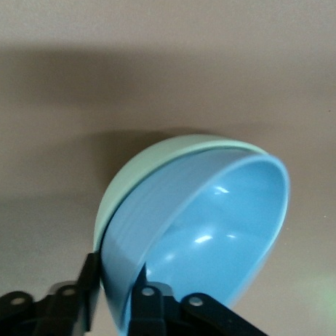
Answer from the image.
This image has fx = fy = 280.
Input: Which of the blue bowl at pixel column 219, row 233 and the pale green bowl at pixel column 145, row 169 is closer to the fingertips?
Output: pale green bowl
